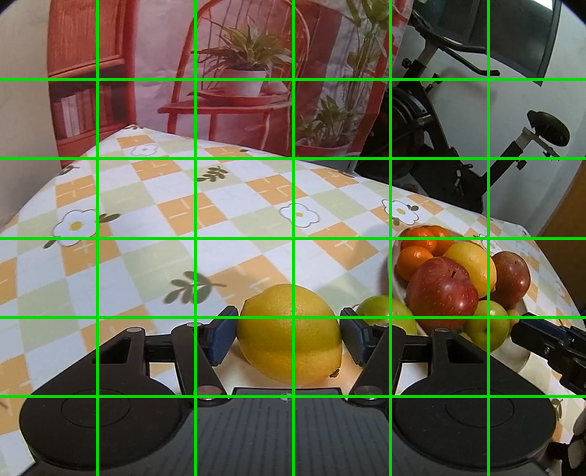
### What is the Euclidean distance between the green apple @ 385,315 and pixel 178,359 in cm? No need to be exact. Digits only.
14

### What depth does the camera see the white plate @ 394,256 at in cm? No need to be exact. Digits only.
25

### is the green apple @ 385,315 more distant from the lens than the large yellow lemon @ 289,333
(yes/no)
yes

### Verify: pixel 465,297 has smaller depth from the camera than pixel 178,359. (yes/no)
no

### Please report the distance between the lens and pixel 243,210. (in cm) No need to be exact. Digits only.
28

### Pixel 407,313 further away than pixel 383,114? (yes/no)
no

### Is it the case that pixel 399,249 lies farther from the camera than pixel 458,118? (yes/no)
no

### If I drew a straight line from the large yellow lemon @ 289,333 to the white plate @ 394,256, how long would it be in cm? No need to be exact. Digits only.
16

